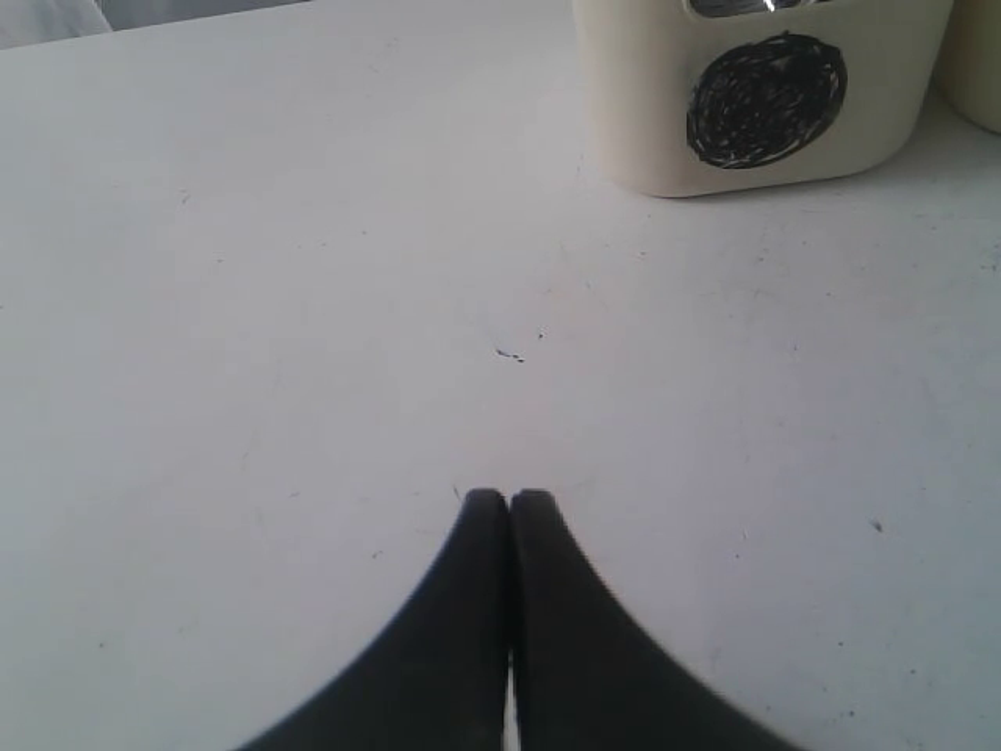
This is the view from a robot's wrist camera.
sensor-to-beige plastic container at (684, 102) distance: 13 inches.
